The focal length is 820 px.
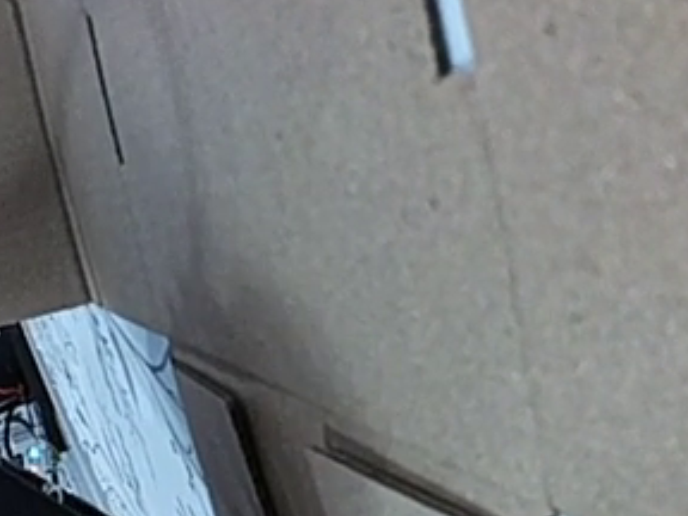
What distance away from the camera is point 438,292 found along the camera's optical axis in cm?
6.3

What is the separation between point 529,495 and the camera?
6.0 centimetres

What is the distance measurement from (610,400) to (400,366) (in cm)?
2.6

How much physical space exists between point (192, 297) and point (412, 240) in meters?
0.067

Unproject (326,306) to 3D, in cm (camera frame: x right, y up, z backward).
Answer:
(-0.2, -0.5, -8.2)

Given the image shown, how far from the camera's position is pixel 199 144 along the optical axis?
10.1 centimetres

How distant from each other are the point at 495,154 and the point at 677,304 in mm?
16

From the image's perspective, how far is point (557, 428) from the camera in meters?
0.054

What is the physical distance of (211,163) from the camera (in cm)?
10.0

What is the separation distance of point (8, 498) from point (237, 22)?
0.081 metres

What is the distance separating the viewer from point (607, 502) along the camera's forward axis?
0.051 metres

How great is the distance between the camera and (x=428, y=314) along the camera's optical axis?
0.065m

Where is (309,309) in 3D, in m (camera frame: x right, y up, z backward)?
(-0.004, -0.005, -0.086)

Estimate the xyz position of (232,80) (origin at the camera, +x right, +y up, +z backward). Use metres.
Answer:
(-0.012, 0.019, -0.087)

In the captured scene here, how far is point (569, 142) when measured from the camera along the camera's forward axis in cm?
4.6

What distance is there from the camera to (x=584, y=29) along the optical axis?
43 millimetres

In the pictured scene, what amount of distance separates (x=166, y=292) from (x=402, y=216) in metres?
0.081

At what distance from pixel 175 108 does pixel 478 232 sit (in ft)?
0.201
